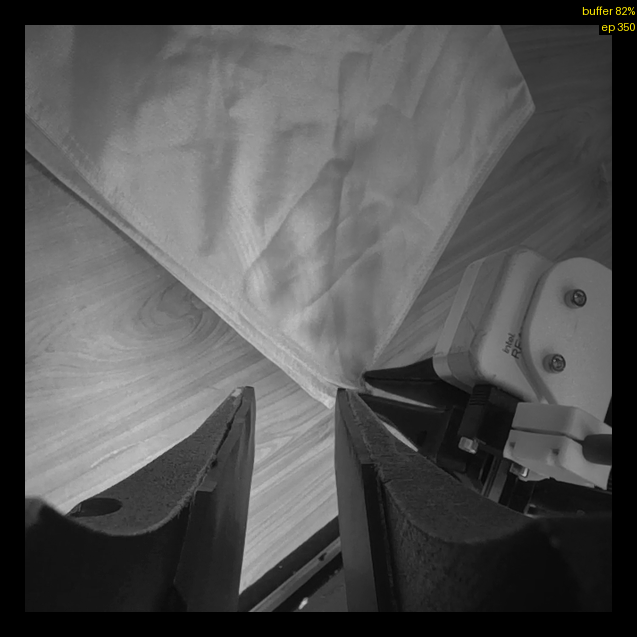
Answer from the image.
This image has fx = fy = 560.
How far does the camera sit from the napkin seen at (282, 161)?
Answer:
10.2 inches
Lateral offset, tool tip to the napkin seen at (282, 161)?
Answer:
left: 0.3 inches
